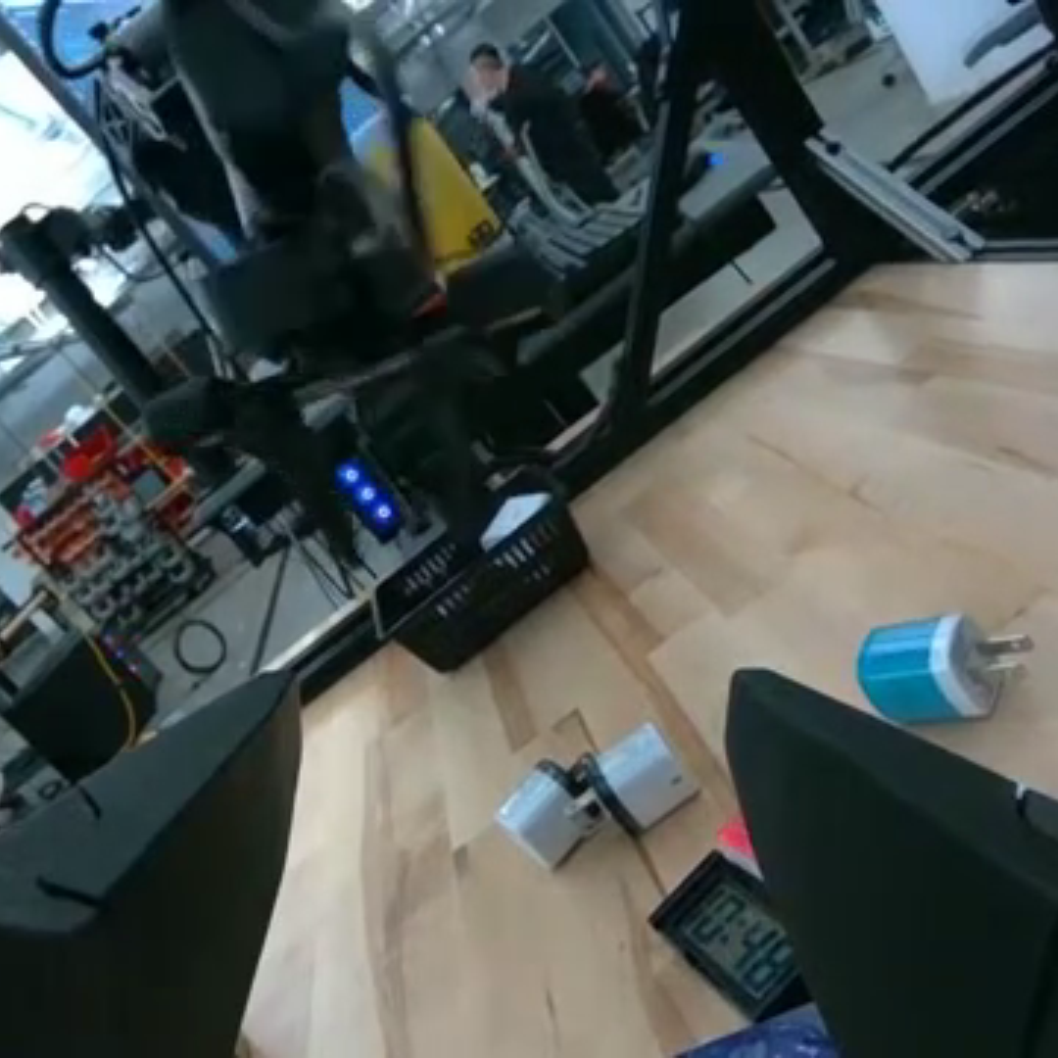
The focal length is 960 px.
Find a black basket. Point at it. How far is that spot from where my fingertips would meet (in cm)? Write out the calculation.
Where the fingertips would meet: at (519, 705), depth ≈ 11.0 cm
Black basket: at (459, 592), depth ≈ 61.5 cm
Ahead = object depth − fingertip depth = 61.5 − 11.0 = 50.5 cm
Right of the fingertips ≈ 0.8 cm
Down from the fingertips ≈ 1.5 cm
Straight-line distance = √(ahead² + right² + down²) = √(50.5² + 0.8² + 1.5²) = 50.5 cm
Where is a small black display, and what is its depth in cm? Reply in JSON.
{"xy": [712, 921], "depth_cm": 30.4}
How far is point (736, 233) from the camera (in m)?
1.002
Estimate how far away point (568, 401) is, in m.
1.060
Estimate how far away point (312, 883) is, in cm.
53.2
